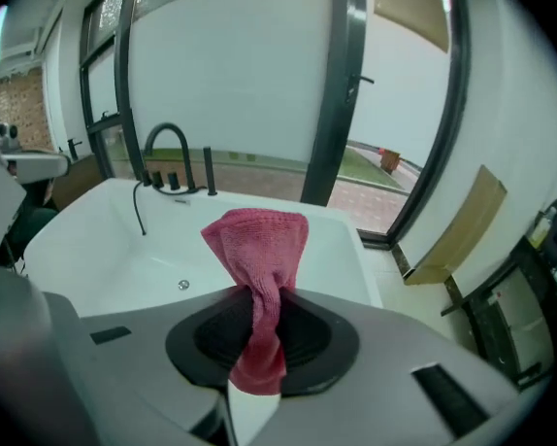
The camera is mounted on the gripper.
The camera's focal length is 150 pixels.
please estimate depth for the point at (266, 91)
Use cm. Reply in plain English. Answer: In camera coordinates, the point at (266, 91) has a depth of 61.8 cm.
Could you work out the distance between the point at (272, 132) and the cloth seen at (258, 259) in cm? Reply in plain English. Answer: The segment joining the point at (272, 132) and the cloth seen at (258, 259) has a length of 86.2 cm.
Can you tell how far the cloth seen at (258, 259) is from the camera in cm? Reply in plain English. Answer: In this image, the depth of the cloth seen at (258, 259) is roughly 9.5 cm.
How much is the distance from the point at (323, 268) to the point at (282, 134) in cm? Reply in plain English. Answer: The Euclidean distance from the point at (323, 268) to the point at (282, 134) measures 73.3 cm.
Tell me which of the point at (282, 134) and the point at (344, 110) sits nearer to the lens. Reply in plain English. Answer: From the camera's viewpoint, the closer of the point at (282, 134) and the point at (344, 110) is the point at (344, 110).
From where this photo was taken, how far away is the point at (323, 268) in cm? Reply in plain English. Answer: The depth of the point at (323, 268) is 55.2 cm.
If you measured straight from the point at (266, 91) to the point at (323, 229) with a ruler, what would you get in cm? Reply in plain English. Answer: Measured in 3D, the distance from the point at (266, 91) to the point at (323, 229) is 76.8 cm.
